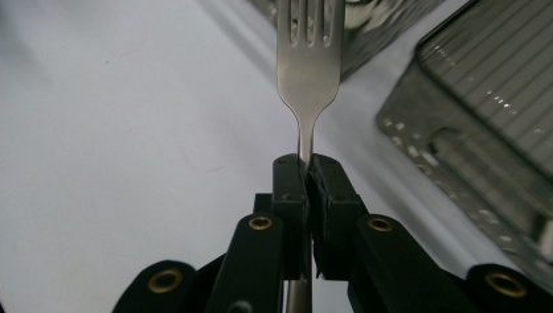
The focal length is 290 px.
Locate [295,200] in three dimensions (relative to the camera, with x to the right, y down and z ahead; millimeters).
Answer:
(5, 11, 75)

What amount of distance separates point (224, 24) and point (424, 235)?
205 millimetres

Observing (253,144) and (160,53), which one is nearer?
(253,144)

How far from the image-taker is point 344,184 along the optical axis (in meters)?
0.082

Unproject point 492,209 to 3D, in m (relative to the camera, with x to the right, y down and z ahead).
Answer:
(0.110, 0.027, 0.146)

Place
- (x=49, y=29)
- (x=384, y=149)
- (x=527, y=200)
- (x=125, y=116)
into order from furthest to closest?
(x=49, y=29)
(x=125, y=116)
(x=384, y=149)
(x=527, y=200)

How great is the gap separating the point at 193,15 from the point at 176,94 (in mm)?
69

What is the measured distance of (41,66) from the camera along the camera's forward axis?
0.229 meters

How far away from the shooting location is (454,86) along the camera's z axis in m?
0.195

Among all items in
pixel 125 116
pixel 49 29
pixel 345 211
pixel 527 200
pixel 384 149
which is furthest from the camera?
pixel 49 29

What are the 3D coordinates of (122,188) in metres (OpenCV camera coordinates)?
(-0.106, 0.022, 0.197)

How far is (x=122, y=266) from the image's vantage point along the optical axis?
0.184 meters

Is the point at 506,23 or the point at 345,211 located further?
the point at 506,23

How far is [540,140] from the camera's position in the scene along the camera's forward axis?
0.599 feet

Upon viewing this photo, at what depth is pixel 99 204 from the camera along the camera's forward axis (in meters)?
0.196

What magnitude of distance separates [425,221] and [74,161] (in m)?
0.241

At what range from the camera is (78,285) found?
7.22 inches

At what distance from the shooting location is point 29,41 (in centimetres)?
23.6

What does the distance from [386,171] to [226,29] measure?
158 mm

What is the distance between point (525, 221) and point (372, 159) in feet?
0.266

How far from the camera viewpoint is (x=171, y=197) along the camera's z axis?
0.192 meters

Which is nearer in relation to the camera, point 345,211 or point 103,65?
point 345,211

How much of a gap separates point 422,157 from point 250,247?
14.2cm
